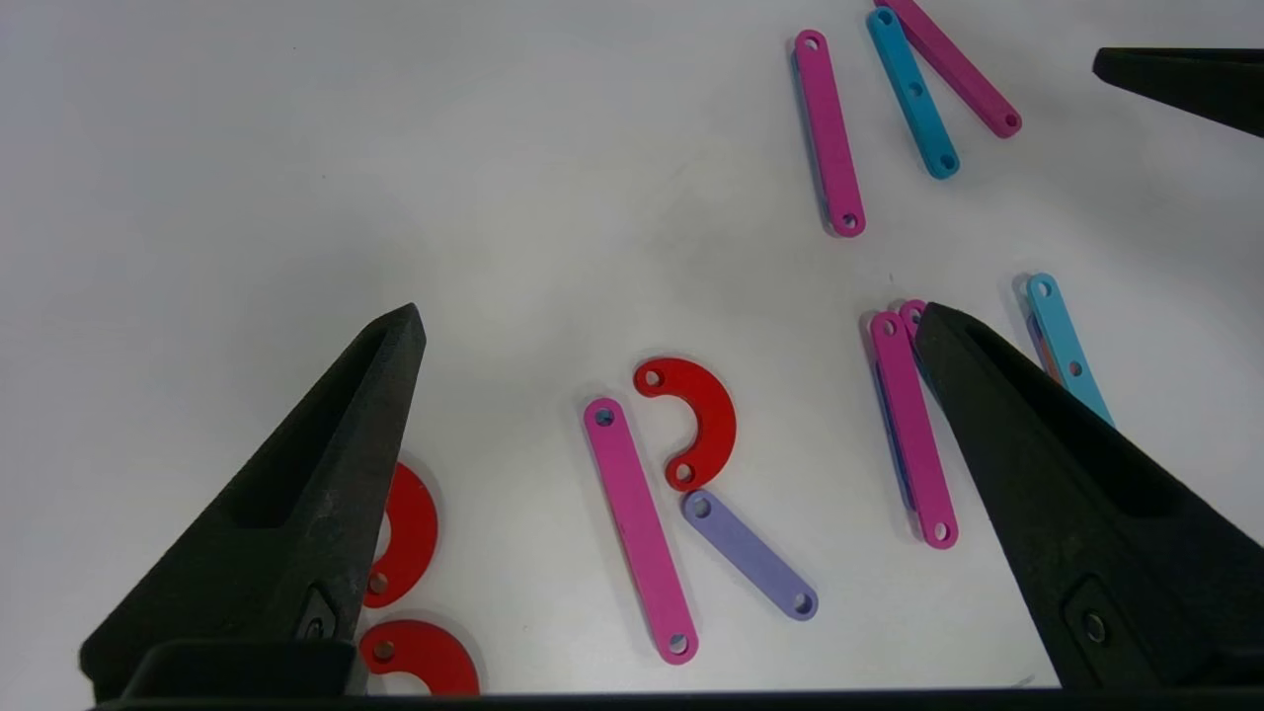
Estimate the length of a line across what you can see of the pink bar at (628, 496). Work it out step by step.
Actual size ≈ 13.2 cm
Opposite edges: (597, 399), (683, 663)
Apparent size = √((683 - 597)² + (663 - 399)²) = 278 px
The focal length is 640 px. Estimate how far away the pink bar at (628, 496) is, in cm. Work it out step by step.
Depth = focal length × actual size / apparent size = 640 × 13.2 / 278 = 30.4 cm
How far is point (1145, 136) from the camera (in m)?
0.43
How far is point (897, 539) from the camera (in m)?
0.34
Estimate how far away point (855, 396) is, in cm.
35.4
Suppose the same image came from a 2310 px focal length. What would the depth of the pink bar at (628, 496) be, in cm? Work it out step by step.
Depth = focal length × actual size / apparent size = 2310 × 13.2 / 278 = 109.7 cm
